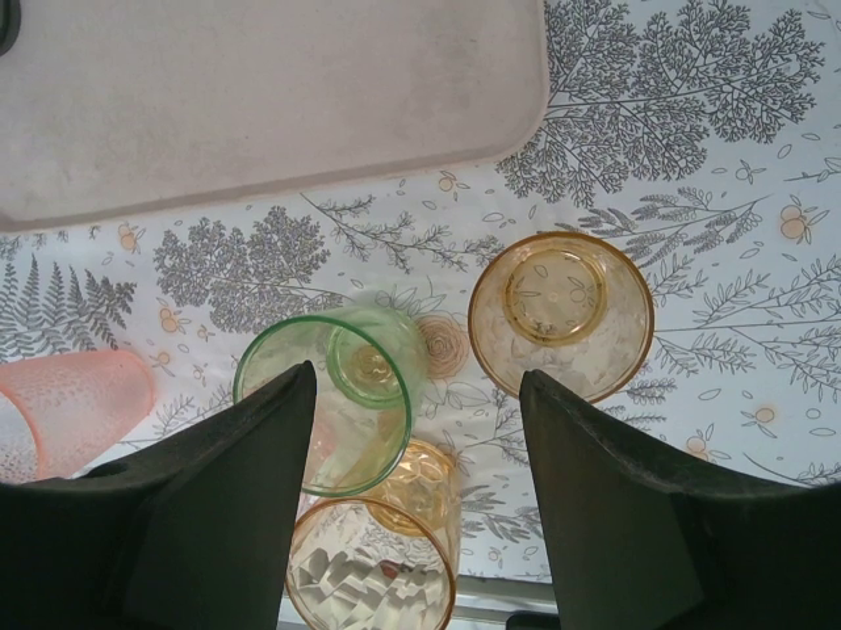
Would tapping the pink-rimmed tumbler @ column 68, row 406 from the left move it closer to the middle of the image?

Yes.

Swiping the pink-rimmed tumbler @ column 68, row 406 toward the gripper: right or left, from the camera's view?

Right.

